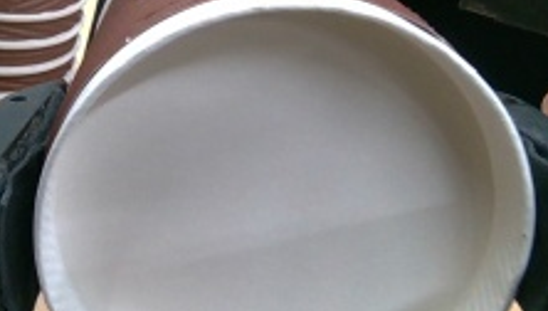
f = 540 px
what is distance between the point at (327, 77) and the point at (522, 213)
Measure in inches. 1.3
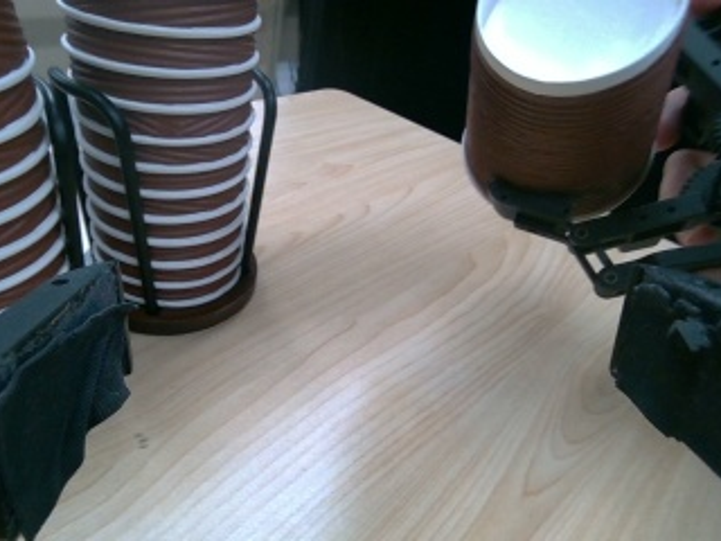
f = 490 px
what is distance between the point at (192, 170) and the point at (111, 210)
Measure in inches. 1.9
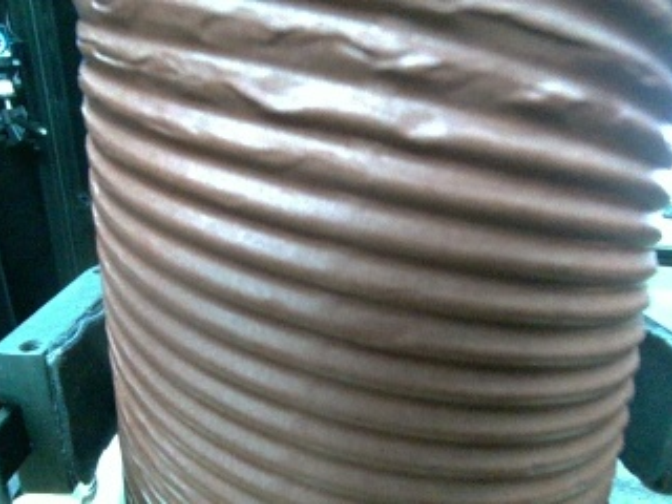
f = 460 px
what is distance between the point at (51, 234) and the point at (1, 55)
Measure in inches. 18.0
